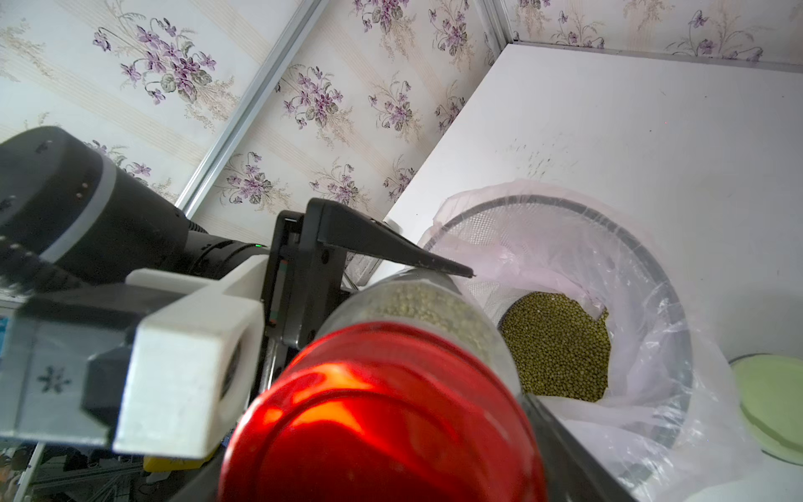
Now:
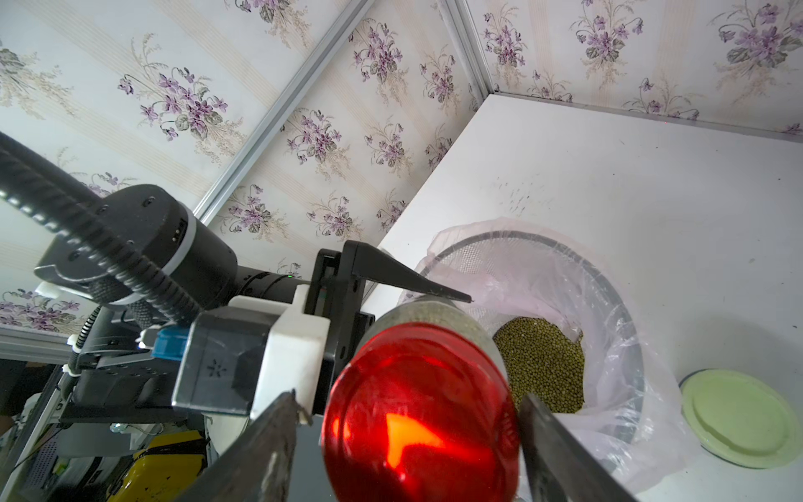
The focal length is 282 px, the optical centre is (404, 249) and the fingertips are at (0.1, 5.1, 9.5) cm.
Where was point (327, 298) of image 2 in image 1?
[288, 271]
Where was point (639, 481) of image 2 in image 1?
[680, 493]
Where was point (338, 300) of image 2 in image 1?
[300, 274]
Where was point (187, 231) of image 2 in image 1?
[100, 185]
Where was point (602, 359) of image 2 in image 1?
[636, 345]
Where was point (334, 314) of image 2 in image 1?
[296, 291]
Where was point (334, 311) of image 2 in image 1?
[297, 288]
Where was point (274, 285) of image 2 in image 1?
[234, 255]
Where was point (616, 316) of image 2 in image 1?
[659, 296]
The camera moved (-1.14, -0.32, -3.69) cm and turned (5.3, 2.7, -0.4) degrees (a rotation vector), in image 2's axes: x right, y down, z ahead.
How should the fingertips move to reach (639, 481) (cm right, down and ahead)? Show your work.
In image 1: (680, 493)
Lens distortion: small
With the camera's turn undone = (680, 493) rotated by (-5.3, -2.7, 0.4) degrees = (676, 532)
Disparity in y = 532 - 481 = 51 px
Pixels from centre = 532 - 249 = 283 px
Depth = (focal length * move down - pixels from centre * move ahead) / disparity = (282 * (-0.32) - 283 * (-3.69)) / 51 = (-90.24 - (-1044.27)) / 51 = 954.03 / 51 = 18.7 cm
Right of the camera ~ 15.7 cm
Down from the camera ~ 14.5 cm
Offset = (right, down, depth) - fingertips = (15.7, 14.5, 18.7) - (0.1, 5.1, 9.5) = (15.6, 9.4, 9.2) cm
Between the fingers? no
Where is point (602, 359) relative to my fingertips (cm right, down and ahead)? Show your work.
In image 1: (636, 345)
Lens distortion: small
With the camera's turn undone = (636, 345) rotated by (-5.3, -2.7, 0.4) degrees = (622, 373)
Disparity in x = 622 - 602 = 20 px
Pixels from centre = 622 - 404 = 218 px
Depth = (focal length * move right - pixels from centre * move ahead) / disparity = (282 * (-1.14) - 218 * (-3.69)) / 20 = (-321.48 - (-804.42)) / 20 = 482.94 / 20 = 24.1 cm
Right of the camera ~ 16.9 cm
Down from the camera ~ 8.9 cm
Offset = (right, down, depth) - fingertips = (16.9, 8.9, 24.1) - (0.1, 5.1, 9.5) = (16.8, 3.8, 14.6) cm
Between the fingers? no
